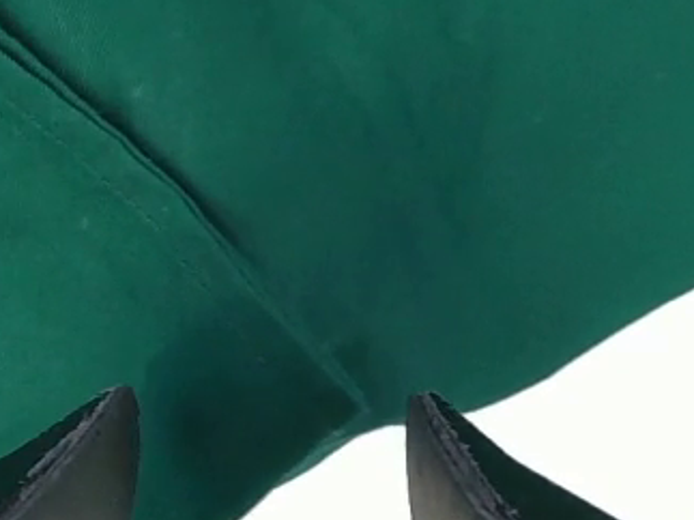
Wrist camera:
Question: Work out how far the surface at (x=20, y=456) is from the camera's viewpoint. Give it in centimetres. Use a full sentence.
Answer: The surface at (x=20, y=456) lies at roughly 10.5 cm from the camera.

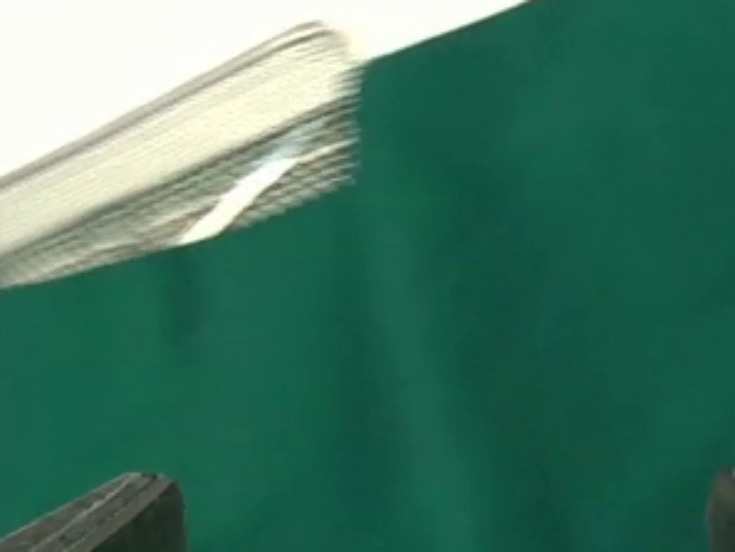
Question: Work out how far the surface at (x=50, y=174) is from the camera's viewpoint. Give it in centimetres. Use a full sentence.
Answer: The surface at (x=50, y=174) lies at roughly 46.5 cm from the camera.

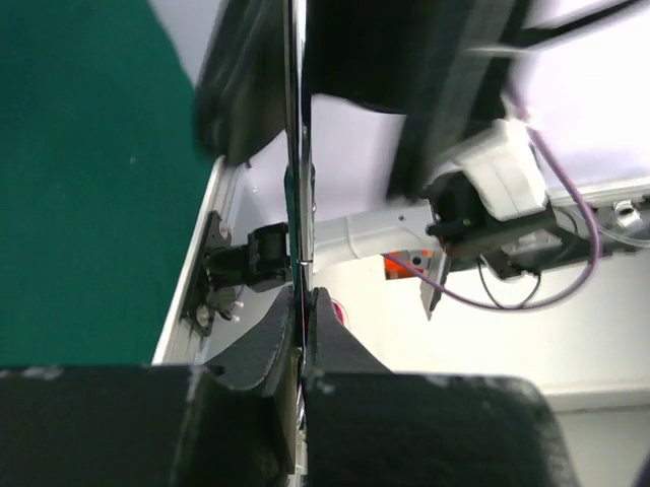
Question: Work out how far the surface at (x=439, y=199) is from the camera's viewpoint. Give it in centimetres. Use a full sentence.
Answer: The surface at (x=439, y=199) lies at roughly 47.3 cm from the camera.

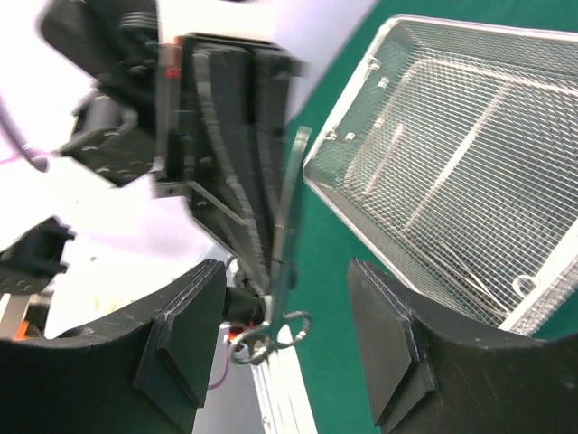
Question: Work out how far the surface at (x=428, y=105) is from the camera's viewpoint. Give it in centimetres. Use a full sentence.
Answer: The surface at (x=428, y=105) lies at roughly 45.9 cm from the camera.

